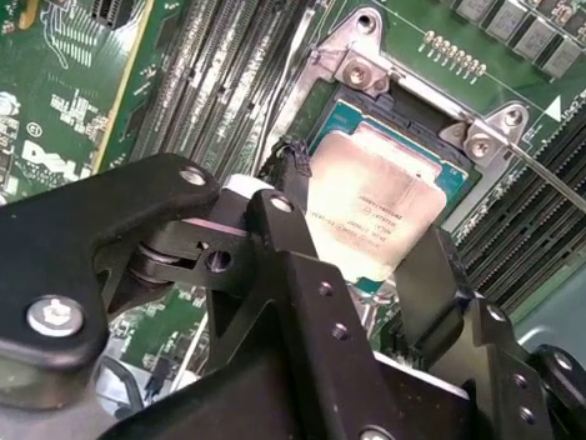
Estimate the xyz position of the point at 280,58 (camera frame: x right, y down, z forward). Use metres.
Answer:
(-0.004, -0.050, 0.157)

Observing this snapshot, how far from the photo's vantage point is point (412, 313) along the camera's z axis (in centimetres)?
14.4

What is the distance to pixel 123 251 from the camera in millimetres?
93

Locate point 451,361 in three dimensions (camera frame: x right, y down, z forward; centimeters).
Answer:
(3.7, 3.3, 11.3)

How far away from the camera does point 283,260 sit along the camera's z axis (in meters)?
0.093

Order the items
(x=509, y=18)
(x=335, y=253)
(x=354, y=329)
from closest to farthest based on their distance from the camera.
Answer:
(x=354, y=329) → (x=509, y=18) → (x=335, y=253)

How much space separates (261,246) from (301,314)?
0.027 m

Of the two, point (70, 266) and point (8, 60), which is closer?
point (70, 266)

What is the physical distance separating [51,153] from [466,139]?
0.146 m

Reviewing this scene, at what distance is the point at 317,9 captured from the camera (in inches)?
5.84

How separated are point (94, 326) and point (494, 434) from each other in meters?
0.063

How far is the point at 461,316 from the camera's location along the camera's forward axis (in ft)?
0.404

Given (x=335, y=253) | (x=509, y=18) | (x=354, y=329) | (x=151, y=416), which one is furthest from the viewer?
(x=335, y=253)

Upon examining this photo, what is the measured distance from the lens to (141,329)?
231 mm

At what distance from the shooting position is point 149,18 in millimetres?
126

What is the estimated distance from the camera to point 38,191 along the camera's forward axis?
196mm

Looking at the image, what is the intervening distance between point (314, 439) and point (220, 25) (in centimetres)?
12.7

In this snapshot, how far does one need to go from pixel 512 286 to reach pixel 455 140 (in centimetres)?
6.9

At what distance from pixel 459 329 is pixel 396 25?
0.090m

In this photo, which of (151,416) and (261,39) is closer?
(151,416)

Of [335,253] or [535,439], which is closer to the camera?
[535,439]

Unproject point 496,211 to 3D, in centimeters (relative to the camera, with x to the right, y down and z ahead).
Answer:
(7.4, -0.3, 17.5)

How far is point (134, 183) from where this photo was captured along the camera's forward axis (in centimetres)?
10.0
